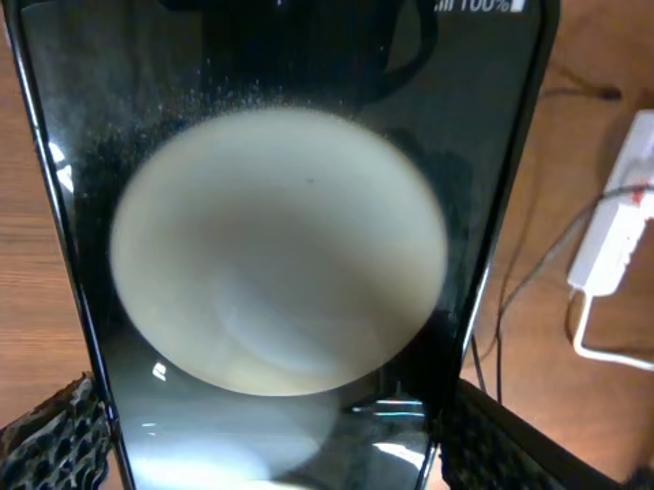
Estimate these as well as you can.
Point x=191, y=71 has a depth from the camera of 0.060 m.
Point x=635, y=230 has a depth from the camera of 0.537 m.
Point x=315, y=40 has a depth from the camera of 0.060 m.
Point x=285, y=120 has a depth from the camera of 0.064 m.
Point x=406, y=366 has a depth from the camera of 0.088 m.
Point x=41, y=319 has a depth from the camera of 0.300 m.
